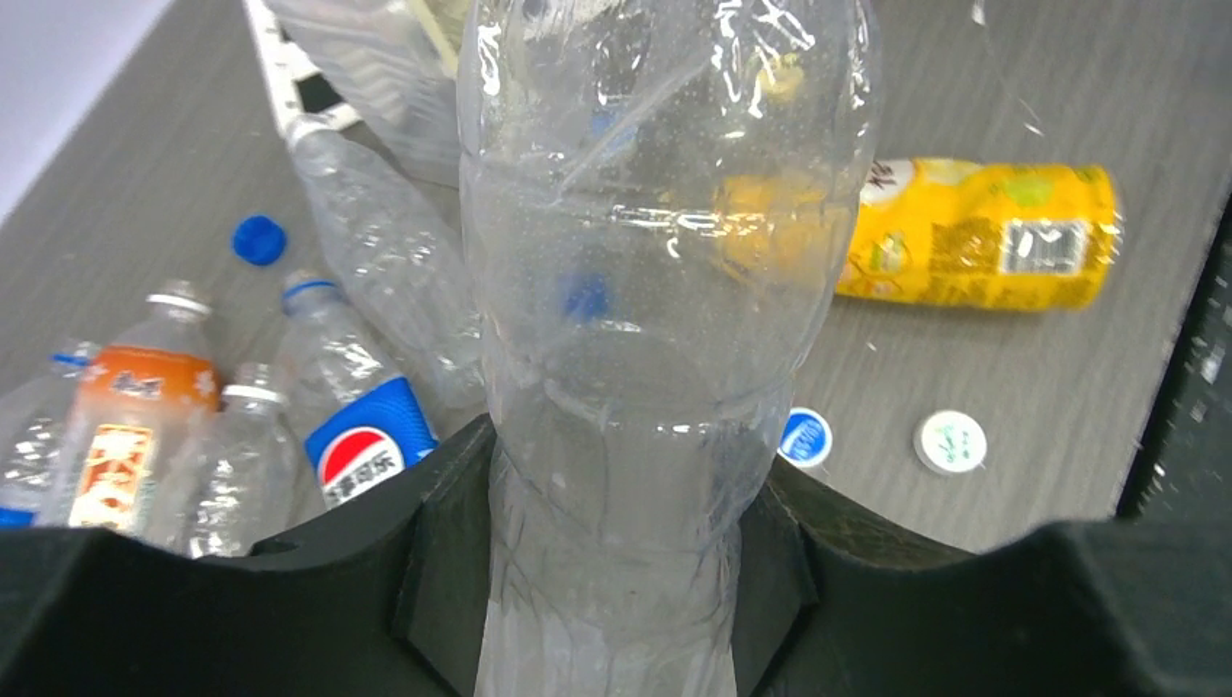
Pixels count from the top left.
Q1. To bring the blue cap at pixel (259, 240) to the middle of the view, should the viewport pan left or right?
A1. left

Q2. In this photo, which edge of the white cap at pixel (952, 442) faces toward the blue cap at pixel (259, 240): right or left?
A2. left

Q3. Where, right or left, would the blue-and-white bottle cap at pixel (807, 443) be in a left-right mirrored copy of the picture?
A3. left

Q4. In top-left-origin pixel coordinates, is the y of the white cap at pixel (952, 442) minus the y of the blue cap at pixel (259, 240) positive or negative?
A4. positive

